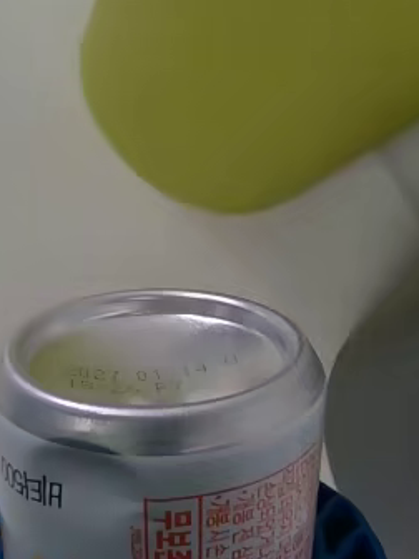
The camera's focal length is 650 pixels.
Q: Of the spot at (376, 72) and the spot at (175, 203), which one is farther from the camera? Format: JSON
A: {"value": "spot at (175, 203)"}
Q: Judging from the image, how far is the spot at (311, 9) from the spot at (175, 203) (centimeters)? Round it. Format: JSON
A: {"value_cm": 15}
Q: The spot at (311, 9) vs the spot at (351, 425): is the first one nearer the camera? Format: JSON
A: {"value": true}
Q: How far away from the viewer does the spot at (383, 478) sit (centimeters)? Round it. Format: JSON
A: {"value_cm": 30}
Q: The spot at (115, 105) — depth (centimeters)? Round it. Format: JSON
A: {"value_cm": 32}
